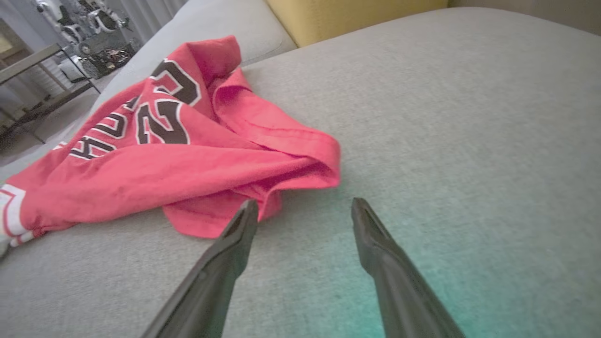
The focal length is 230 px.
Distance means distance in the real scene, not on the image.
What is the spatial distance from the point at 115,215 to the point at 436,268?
21.0cm

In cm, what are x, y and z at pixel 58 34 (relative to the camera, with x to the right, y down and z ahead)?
(-284.4, -180.8, 251.4)

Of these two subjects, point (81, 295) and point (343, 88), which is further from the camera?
point (343, 88)

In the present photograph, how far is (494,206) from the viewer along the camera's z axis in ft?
0.396

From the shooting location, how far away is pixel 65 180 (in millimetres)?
190

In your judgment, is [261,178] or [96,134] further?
[96,134]

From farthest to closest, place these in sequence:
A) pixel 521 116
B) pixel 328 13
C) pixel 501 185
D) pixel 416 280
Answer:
pixel 328 13
pixel 521 116
pixel 501 185
pixel 416 280

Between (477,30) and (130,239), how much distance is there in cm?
40.0

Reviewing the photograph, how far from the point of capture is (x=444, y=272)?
0.357 feet

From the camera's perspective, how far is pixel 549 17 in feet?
1.147

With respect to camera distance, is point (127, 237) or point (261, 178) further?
point (127, 237)

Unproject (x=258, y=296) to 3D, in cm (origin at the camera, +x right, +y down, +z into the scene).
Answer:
(-2.2, 5.8, 12.2)

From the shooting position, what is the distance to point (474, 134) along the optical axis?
0.501 feet

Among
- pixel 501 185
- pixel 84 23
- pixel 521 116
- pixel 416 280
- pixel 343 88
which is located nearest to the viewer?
pixel 416 280

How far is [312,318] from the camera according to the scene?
11.1cm

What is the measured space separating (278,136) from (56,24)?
3938mm

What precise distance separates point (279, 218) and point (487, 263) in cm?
11.0

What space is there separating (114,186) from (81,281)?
2.71 inches

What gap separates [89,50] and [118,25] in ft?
1.406

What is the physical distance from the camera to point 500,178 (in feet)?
0.424

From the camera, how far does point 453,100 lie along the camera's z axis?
7.01 inches

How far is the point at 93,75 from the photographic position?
2.503m

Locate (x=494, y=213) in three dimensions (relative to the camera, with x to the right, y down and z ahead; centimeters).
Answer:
(10.1, 1.4, 11.8)
